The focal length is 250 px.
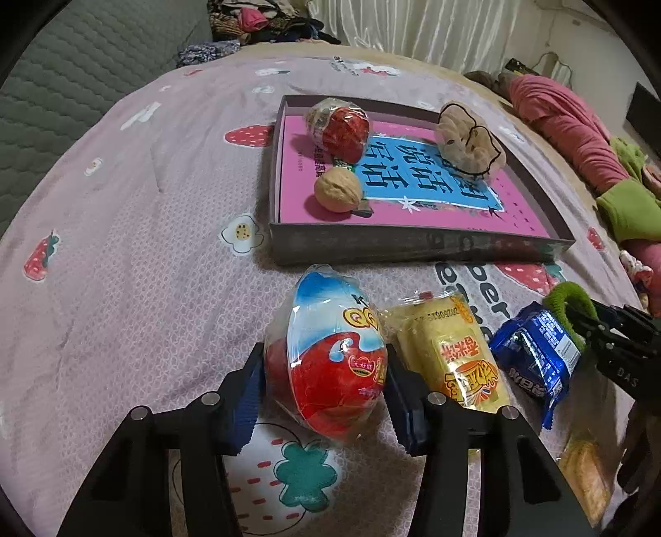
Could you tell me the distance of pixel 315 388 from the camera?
78 millimetres

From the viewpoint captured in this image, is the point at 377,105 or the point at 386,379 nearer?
the point at 386,379

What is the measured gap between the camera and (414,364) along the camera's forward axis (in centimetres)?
11.4

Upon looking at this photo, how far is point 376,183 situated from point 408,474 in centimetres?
21.3

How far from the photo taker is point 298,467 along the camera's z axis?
0.302ft

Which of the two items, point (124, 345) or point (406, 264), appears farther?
point (406, 264)

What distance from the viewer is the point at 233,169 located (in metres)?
0.200

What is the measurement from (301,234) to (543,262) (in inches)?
9.46

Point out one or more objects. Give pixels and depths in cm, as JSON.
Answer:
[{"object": "yellow snack pack", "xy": [450, 355], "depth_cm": 10.4}, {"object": "blue biscuit pack", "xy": [536, 351], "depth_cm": 11.2}, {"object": "grey tray", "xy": [412, 244], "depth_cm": 15.7}, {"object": "beige scrunchie", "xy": [470, 145], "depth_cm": 22.8}, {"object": "walnut", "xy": [336, 190], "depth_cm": 16.4}]

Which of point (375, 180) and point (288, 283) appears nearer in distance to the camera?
point (288, 283)

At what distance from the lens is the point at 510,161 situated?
0.255 meters

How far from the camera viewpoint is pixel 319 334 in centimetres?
8.5

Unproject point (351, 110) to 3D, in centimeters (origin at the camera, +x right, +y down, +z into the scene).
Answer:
(2.3, -15.7, 19.2)

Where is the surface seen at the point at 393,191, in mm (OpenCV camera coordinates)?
(57, -79, 205)

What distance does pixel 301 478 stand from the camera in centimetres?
8.9

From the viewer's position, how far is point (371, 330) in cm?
9.2

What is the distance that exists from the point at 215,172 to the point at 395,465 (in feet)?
0.811

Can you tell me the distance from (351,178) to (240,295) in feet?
0.357
